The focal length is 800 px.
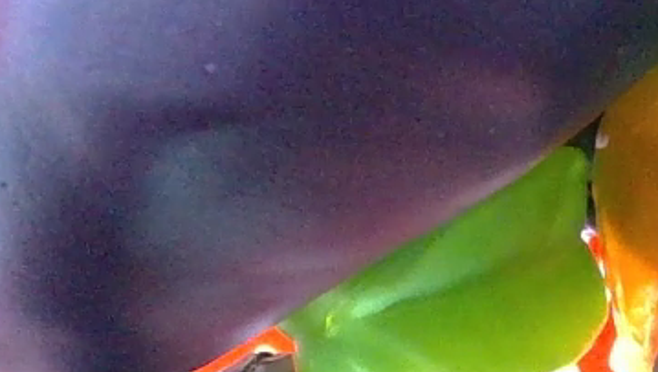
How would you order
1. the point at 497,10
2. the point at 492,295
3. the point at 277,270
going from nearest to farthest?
1. the point at 497,10
2. the point at 277,270
3. the point at 492,295

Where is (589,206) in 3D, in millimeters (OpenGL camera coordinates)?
(43, -3, -127)

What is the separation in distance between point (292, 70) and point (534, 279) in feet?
0.212

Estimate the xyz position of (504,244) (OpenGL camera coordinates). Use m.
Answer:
(0.026, -0.009, -0.116)

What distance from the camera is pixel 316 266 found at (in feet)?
0.288

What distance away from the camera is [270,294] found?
0.091 meters

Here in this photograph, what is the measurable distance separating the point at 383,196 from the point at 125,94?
2.5 centimetres

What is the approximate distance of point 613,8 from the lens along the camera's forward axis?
0.216 feet

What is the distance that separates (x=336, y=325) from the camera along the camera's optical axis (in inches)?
4.67

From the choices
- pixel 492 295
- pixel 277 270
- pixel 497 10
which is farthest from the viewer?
pixel 492 295

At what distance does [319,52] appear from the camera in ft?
0.222

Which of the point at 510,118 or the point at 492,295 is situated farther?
the point at 492,295

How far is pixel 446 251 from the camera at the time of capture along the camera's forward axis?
113 mm

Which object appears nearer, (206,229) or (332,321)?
(206,229)

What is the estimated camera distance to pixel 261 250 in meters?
0.085

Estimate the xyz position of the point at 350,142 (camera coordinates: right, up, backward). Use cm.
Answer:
(0.2, 0.4, -7.3)

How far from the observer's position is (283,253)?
85 millimetres

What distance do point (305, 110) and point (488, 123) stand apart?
16mm

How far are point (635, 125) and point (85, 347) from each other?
8.0cm

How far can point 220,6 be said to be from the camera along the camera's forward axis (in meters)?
0.068
